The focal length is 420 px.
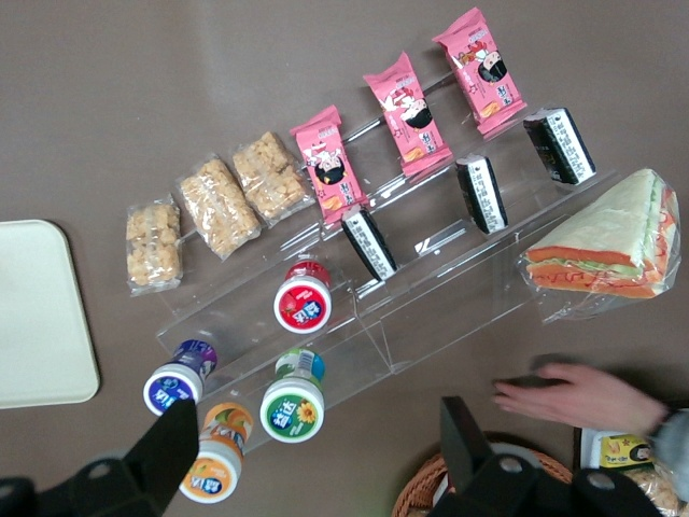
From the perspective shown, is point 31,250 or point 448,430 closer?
point 448,430

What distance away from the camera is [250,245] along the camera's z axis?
556mm

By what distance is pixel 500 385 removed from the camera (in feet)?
1.96

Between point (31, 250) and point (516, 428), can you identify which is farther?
point (516, 428)

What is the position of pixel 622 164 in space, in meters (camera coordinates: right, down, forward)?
(0.356, -0.124, 0.535)

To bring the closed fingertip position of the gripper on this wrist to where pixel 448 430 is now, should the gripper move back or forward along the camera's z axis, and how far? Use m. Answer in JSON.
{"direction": "back", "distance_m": 0.031}

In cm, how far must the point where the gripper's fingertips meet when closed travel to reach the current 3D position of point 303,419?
22.1

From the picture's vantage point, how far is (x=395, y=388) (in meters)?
0.61

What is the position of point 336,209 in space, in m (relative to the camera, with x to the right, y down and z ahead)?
(-0.015, -0.058, 0.485)

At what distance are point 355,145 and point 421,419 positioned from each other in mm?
408

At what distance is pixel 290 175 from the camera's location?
492 mm

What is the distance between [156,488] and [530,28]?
0.59 m

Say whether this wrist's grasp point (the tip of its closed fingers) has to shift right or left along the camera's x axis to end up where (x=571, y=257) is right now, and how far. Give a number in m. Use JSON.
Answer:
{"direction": "right", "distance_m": 0.201}

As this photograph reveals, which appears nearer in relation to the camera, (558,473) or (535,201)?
(535,201)

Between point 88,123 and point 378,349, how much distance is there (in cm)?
48.3

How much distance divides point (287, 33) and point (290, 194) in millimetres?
199

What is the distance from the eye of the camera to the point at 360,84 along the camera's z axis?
51.4 centimetres

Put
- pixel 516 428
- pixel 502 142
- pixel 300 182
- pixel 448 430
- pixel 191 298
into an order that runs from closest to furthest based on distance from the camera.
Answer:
1. pixel 448 430
2. pixel 300 182
3. pixel 502 142
4. pixel 191 298
5. pixel 516 428

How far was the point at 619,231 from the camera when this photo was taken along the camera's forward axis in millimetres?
329

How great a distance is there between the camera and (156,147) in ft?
1.73

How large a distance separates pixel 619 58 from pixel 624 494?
587 millimetres

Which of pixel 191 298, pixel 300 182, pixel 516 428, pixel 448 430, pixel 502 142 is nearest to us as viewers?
pixel 448 430

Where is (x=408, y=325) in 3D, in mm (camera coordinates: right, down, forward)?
(83, 94, 586)

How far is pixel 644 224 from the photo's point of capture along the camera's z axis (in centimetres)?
32.1

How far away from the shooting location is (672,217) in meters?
0.35

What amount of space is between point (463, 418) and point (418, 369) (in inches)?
19.76

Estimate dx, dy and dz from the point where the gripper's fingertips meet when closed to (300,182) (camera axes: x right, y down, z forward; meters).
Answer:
(-0.047, -0.143, 0.334)
